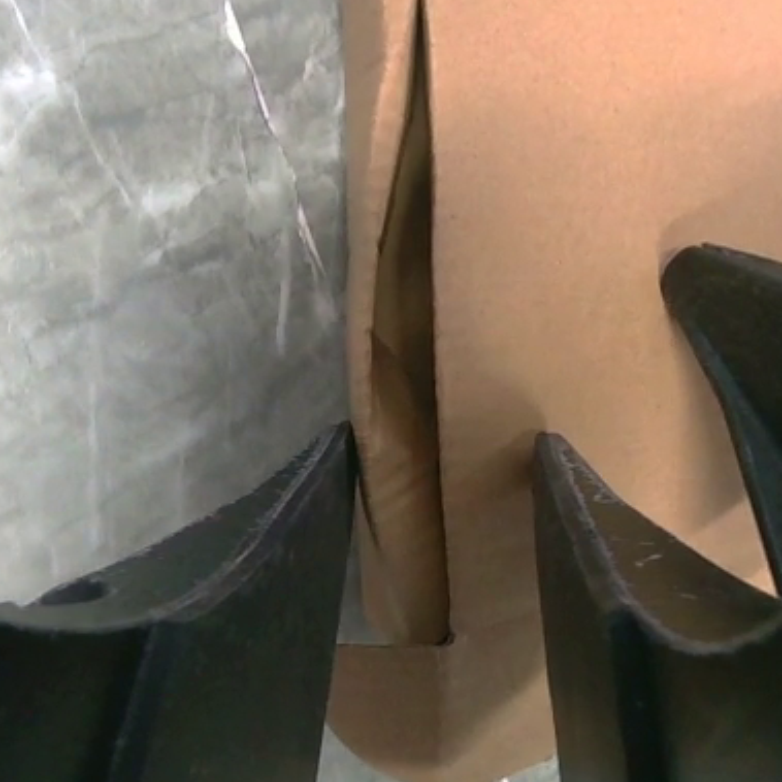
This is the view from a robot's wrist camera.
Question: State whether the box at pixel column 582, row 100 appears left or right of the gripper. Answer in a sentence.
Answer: In the photo, the box at pixel column 582, row 100 is found to the right of the gripper.

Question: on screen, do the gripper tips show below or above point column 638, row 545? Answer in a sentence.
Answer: The gripper tips appear above point column 638, row 545 in the image.

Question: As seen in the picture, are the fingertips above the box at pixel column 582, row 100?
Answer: No.

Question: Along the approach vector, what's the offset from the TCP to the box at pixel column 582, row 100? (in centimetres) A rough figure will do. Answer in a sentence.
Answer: For the fingertips to be even with the box at pixel column 582, row 100, the arm must advance 6 centimetres.

